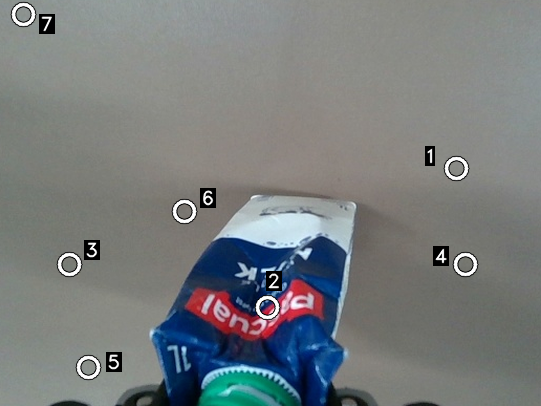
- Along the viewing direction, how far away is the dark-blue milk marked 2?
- roughly 13.4 centimetres
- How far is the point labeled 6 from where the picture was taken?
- roughly 31.8 centimetres
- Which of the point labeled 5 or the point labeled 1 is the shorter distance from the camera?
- the point labeled 1
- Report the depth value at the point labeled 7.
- roughly 29.4 centimetres
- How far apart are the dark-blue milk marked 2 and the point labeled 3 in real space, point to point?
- roughly 27.5 centimetres
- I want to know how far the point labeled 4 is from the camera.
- roughly 29.7 centimetres
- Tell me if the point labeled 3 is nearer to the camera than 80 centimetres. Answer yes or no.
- yes
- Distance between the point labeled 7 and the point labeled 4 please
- roughly 36.6 centimetres
